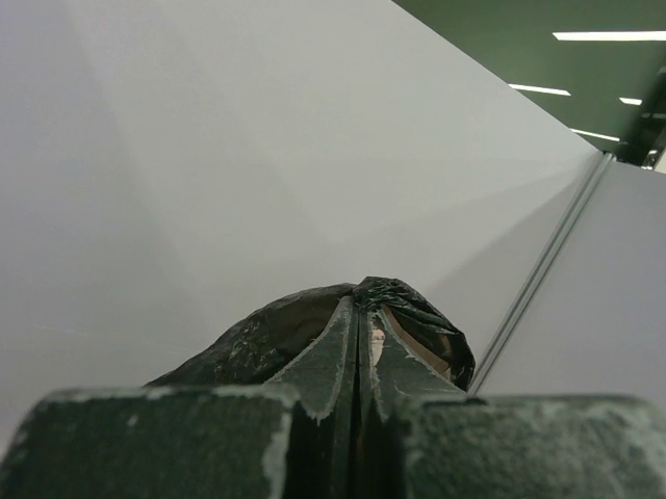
Looking through the camera, the point at (278, 48) is about 68.9 centimetres away.
distance from the point at (440, 285) to the point at (278, 48) is roughly 59.1 centimetres
The distance between the lens and the point at (592, 122) is 248.2 centimetres.
Along the camera's viewing axis, the point at (440, 285) is 99.6 centimetres out.
In camera coordinates, the point at (83, 313) has a depth of 74.7 centimetres.
The depth at the point at (0, 379) is 74.1 centimetres.
In the comparison between the point at (433, 248) and the point at (571, 114), the closer to the camera is the point at (433, 248).
distance from the point at (571, 114) to the point at (0, 379) is roughly 282.2 centimetres
